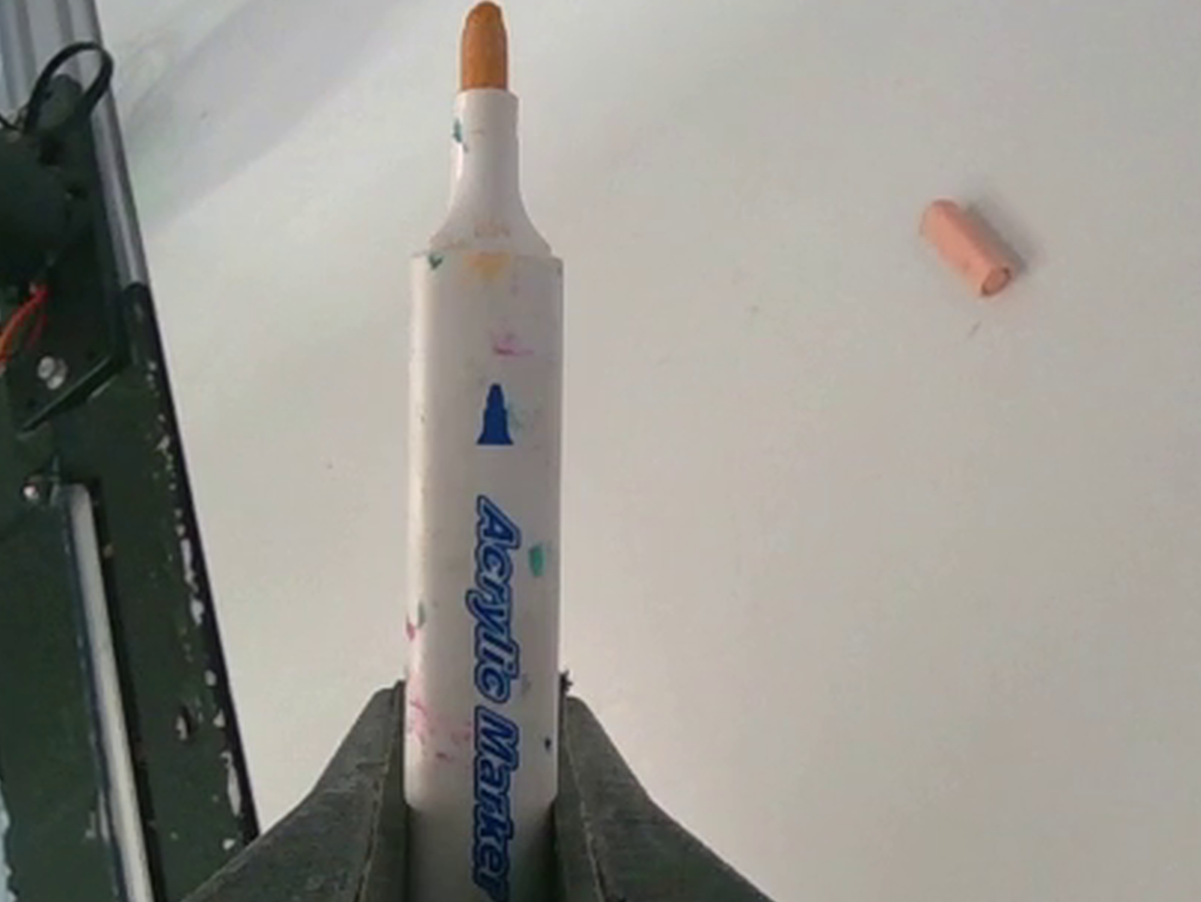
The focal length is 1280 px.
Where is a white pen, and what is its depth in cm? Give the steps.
Location: (490, 277)
Edges: (409, 643), (554, 645)
Size in the image = √((554 - 409)² + (645 - 643)²) = 145 px
Physical size ≈ 1.2 cm
Distance from the camera = focal length · physical size / size in the image = 1280 · 1.2 / 145 = 10.6 cm
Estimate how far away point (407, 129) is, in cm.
51.2
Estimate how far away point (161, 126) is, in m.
0.608
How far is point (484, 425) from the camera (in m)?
0.103
